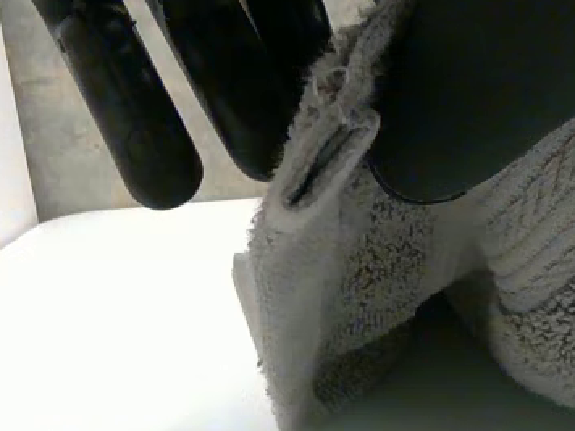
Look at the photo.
[request] distance camera pixel [504, 423]
No need to be exact.
[reply] 26 cm
[request] What depth does the camera see pixel [123, 357] at? No need to be exact.
[reply] 36 cm
[request] Give the 3D distance separating pixel [149, 383] and pixel [107, 334]. No need to be exact.
[reply] 7 cm
[request] Using depth, how far is pixel [54, 302] from pixel [23, 364]? No need to be exact.
[reply] 9 cm
[request] Camera-to-pixel [107, 334] range? No need to be exact.
[reply] 39 cm
[request] How much distance lies between pixel [123, 357] and pixel [504, 423], point to point? No need to be exact.
[reply] 21 cm
[request] Please report the distance between the lens and pixel [23, 364]. No need to be exact.
[reply] 36 cm
[request] Depth to pixel [54, 302], please. No need to be exact.
[reply] 45 cm
